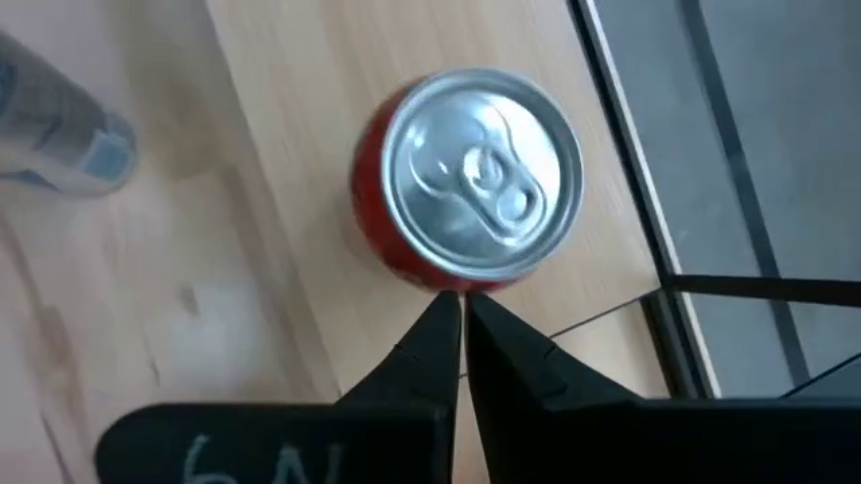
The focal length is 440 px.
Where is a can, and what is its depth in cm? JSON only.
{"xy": [467, 175], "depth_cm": 10.9}
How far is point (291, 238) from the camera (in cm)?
21.6
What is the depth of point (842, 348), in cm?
145.5
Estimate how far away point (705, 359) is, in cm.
30.5
